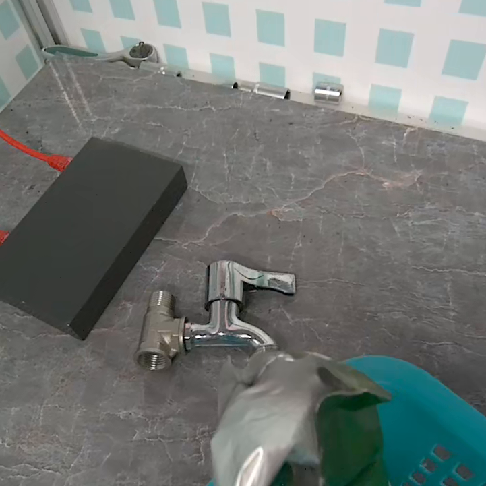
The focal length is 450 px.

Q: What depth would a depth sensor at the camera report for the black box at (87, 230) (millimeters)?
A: 363
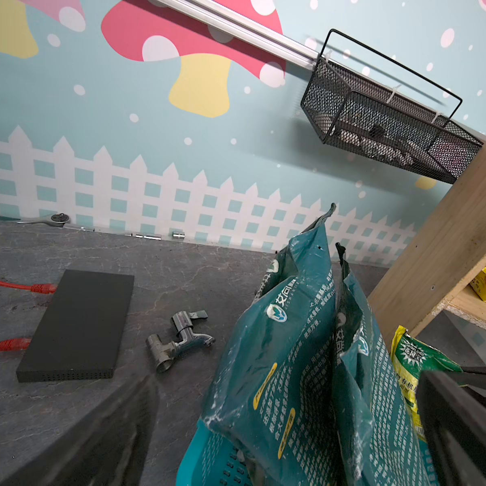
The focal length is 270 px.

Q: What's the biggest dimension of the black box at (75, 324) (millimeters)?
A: 158
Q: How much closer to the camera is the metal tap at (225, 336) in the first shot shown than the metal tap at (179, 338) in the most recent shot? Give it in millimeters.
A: 126
